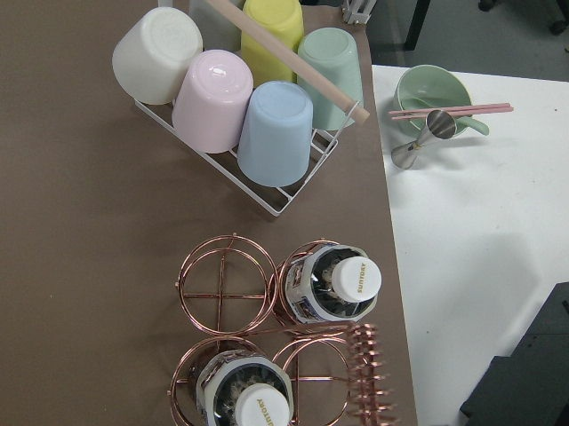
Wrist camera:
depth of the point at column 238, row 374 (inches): 12.1
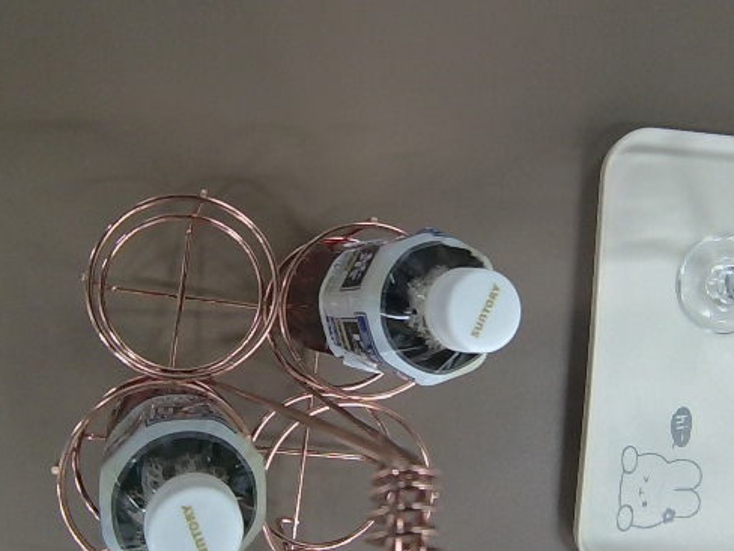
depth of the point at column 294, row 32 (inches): 17.4
